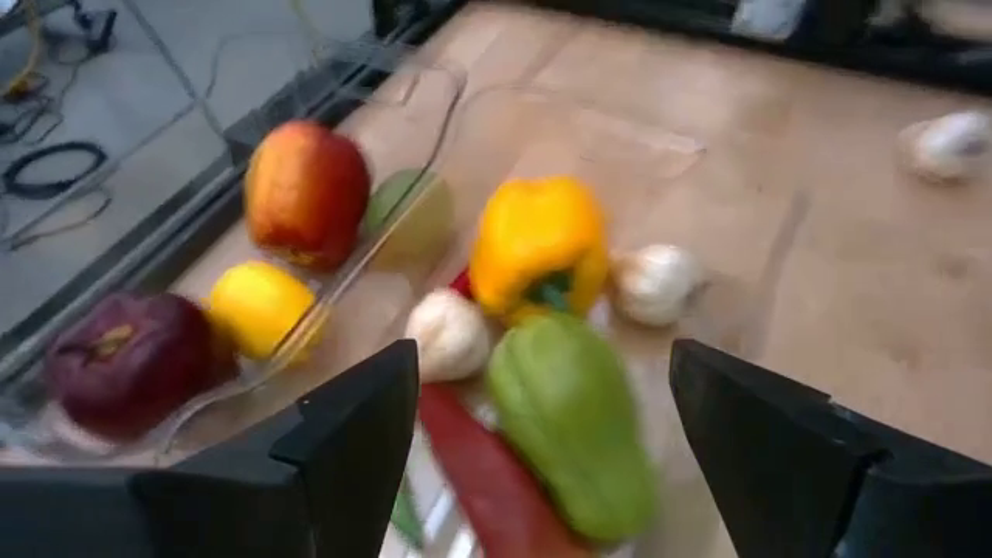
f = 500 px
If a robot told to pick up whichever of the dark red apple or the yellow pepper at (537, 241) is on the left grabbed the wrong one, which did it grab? the yellow pepper
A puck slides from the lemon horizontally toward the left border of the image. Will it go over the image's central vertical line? no
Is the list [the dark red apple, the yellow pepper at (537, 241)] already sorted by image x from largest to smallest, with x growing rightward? no
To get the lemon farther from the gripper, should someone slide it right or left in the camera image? left
